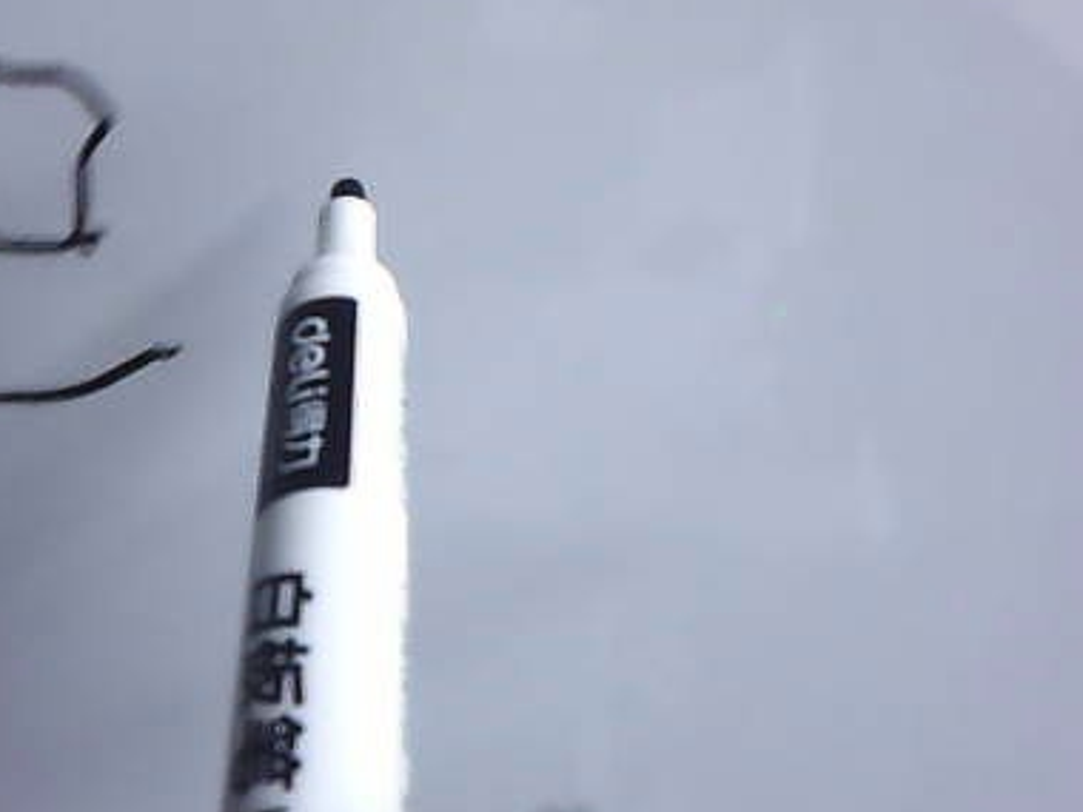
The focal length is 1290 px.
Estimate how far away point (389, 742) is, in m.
0.106
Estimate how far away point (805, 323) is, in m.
0.216
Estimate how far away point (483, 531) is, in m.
0.245
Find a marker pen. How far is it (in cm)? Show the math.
Position in the image: (314, 613)
Opposite edges: (245, 622), (406, 641)
Span in pixels = √((406 - 245)² + (641 - 622)²) = 162 px
Physical span ≈ 1.4 cm
Depth = focal length · physical span / span in pixels = 1290 · 1.4 / 162 = 11.1 cm
